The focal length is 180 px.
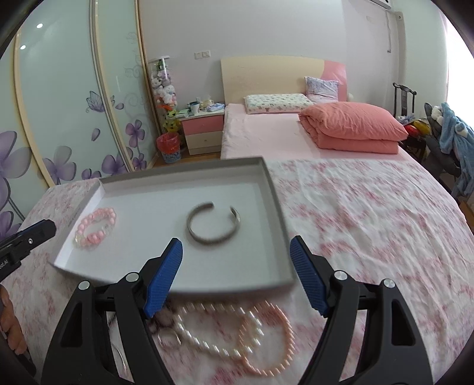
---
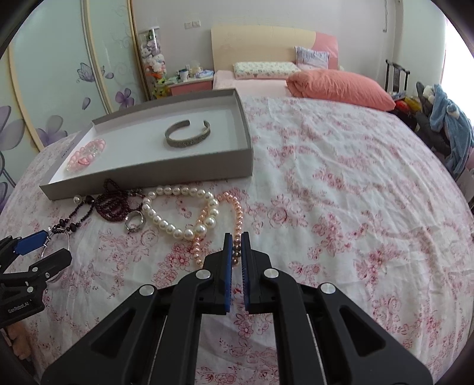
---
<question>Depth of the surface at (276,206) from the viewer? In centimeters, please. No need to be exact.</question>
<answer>16 centimeters.</answer>
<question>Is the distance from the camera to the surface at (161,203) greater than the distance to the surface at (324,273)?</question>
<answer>Yes.</answer>
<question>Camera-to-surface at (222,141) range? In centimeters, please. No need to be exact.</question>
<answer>23 centimeters.</answer>
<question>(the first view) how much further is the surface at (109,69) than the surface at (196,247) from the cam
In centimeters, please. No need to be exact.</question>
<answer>80 centimeters.</answer>
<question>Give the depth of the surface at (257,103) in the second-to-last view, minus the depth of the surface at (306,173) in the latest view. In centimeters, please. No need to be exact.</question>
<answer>136 centimeters.</answer>
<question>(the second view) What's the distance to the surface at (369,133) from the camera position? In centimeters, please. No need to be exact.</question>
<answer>25 centimeters.</answer>
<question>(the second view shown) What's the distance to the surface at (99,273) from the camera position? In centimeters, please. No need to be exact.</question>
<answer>12 centimeters.</answer>
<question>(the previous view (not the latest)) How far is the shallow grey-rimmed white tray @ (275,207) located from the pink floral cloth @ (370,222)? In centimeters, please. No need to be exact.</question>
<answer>14 centimeters.</answer>
